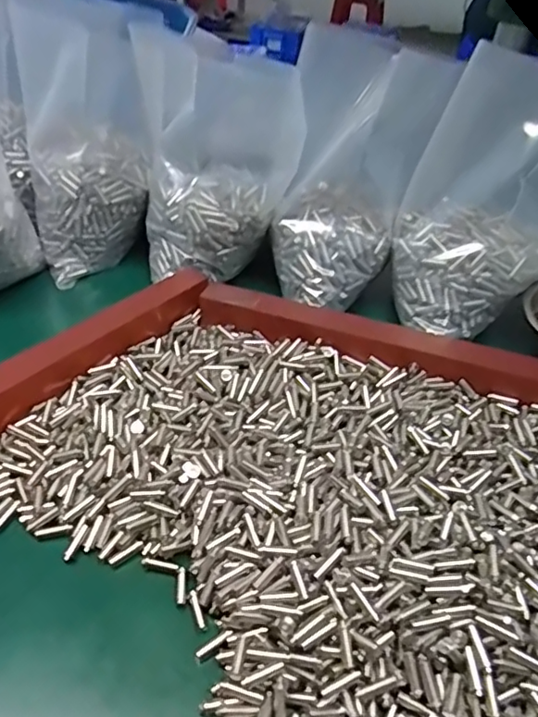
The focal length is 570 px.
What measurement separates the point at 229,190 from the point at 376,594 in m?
0.359

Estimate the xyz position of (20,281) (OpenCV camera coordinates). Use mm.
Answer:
(-234, -72, 531)

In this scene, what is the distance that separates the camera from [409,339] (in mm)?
470

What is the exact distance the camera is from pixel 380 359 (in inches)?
17.41

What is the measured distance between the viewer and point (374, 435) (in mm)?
385

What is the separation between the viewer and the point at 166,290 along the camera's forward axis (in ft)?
1.568

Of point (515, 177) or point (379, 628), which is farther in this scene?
point (515, 177)

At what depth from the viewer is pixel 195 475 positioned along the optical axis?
0.344 metres

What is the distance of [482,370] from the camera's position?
16.84 inches

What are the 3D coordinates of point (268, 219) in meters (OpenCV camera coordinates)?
(-0.001, -0.123, 0.504)

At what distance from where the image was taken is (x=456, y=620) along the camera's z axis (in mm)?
279

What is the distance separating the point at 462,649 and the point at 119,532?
0.631 feet

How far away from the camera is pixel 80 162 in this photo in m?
0.507

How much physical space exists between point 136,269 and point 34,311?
111 mm

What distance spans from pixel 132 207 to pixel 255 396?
238 mm

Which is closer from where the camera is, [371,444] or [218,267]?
[371,444]

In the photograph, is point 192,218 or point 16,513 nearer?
point 16,513

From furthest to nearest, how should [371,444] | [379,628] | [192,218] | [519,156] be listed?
[192,218] → [519,156] → [371,444] → [379,628]

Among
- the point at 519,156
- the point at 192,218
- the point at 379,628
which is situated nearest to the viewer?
the point at 379,628

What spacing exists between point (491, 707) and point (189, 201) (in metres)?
0.420

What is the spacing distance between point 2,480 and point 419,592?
25.8 centimetres

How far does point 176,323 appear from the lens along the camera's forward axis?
0.483 m

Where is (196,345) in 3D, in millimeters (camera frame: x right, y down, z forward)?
(-59, -11, 464)
